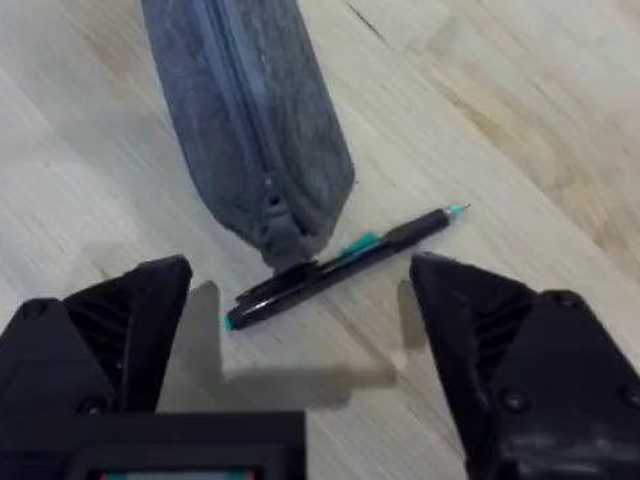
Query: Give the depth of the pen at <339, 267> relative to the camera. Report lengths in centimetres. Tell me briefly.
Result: The camera sees the pen at <339, 267> at a depth of 25.4 centimetres.
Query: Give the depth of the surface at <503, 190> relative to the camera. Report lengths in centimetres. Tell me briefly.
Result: The camera sees the surface at <503, 190> at a depth of 28.0 centimetres.
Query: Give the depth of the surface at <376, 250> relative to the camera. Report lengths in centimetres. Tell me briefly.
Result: The camera sees the surface at <376, 250> at a depth of 25.7 centimetres.
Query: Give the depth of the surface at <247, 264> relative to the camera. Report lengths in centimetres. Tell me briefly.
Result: The camera sees the surface at <247, 264> at a depth of 26.0 centimetres.
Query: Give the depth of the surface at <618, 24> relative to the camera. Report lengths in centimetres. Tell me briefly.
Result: The camera sees the surface at <618, 24> at a depth of 31.0 centimetres.
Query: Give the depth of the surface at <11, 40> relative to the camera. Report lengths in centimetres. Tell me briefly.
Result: The camera sees the surface at <11, 40> at a depth of 27.5 centimetres.
